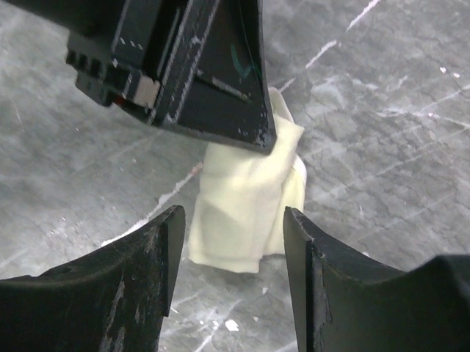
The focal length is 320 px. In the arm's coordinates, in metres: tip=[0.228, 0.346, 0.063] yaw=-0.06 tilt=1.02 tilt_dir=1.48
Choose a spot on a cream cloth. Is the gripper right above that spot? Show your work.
Cream cloth: pixel (252, 183)
Where the gripper would land: (233, 216)
Offset right in the picture ≈ 0.011 m
Offset up in the picture ≈ 0.018 m
Picture right, in the arm's axes = (cos(yaw), sin(yaw)) = (cos(-0.06), sin(-0.06)) = (0.998, -0.060)
Picture up, in the arm's axes = (-sin(yaw), cos(yaw)) = (0.060, 0.998)
Move = offset right × picture right + offset up × picture up = 0.011 × (0.998, -0.060) + 0.018 × (0.060, 0.998) = (0.012, 0.017) m
New position = tip + move = (0.228, 0.346) + (0.012, 0.017) = (0.240, 0.363) m
Distance to move = √(0.012² + 0.017²) = 0.021 m
Lined up (within 0.02 m)? 0.021 ≥ 0.02, so no
